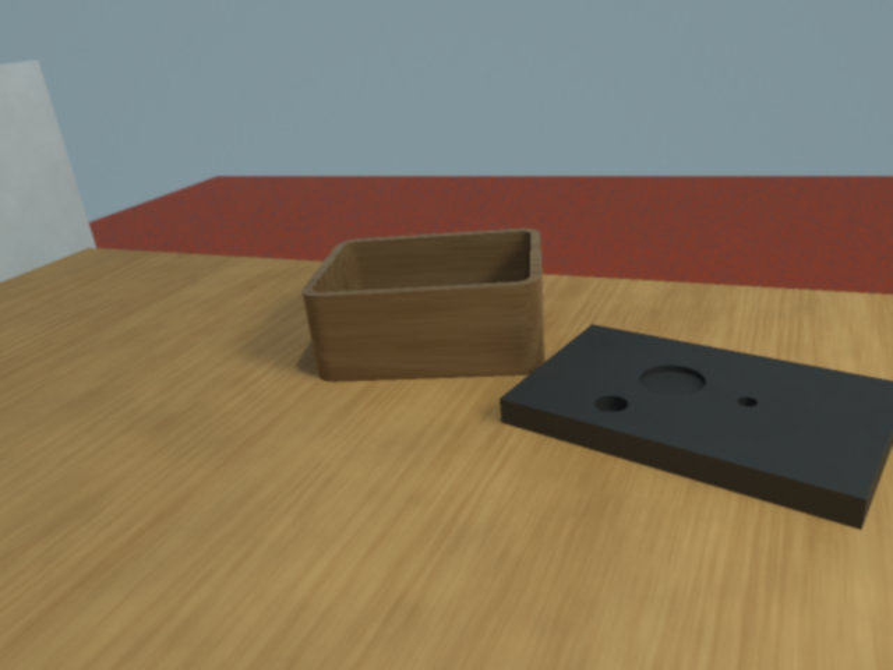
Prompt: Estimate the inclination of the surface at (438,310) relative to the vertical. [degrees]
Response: 0 deg.

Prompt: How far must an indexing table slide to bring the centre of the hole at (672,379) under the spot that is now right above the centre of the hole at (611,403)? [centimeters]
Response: 4.8 centimeters.

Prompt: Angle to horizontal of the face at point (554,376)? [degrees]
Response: 0 deg.

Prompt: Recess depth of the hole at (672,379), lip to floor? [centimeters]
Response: 0.5 centimeters.

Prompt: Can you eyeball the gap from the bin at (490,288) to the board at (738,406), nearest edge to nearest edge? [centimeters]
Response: 1.5 centimeters.

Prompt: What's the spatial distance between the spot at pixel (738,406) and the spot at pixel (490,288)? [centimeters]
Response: 17.4 centimeters.

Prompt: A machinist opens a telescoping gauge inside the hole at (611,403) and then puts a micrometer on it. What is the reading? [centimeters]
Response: 2.0 centimeters.

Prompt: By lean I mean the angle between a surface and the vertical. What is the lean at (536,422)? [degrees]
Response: 0 deg.

